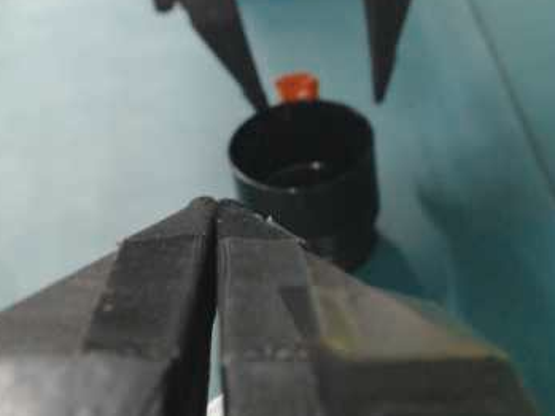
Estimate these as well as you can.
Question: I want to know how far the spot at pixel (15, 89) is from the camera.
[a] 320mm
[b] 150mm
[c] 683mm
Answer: c

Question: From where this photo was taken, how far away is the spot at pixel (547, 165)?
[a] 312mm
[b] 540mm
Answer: b

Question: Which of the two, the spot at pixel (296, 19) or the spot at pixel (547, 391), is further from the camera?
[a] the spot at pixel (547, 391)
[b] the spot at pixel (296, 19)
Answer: b

